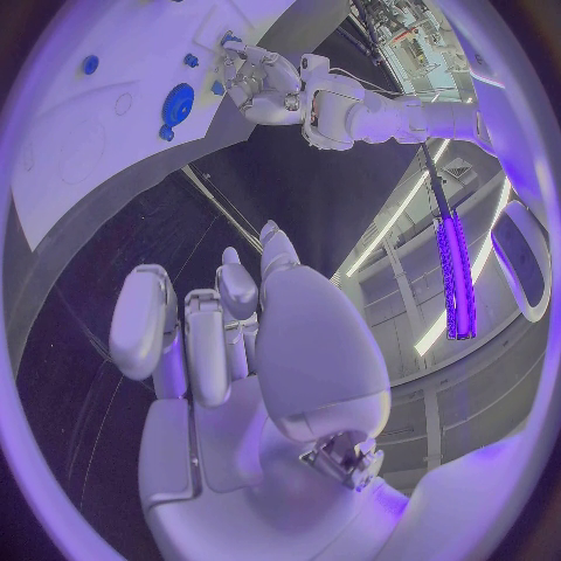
- sensor-to-point at (205, 200) distance: 0.788 metres
- the point at (373, 281) depth value: 2.678 metres
- Euclidean distance the point at (142, 226) to the point at (246, 167): 0.739 metres
